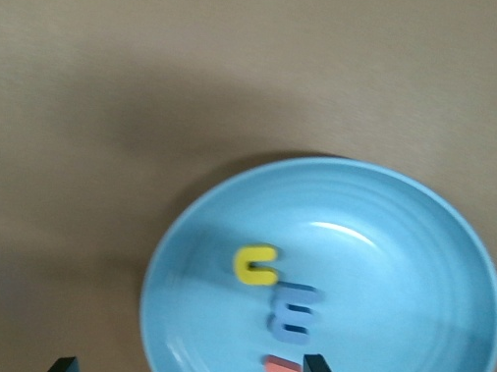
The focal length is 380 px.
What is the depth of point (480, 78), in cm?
19.4
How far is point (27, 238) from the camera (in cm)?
24.8
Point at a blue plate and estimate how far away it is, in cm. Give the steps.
Location: (406, 309)
Edges: (141, 332), (495, 271)
Apparent size = sqrt((495 - 141)**2 + (332 - 271)**2) = 359 px
Real size ~ 19.3 cm
Depth = focal length * real size / apparent size = 380 * 19.3 / 359 = 20.4 cm
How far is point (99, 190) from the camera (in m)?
0.23
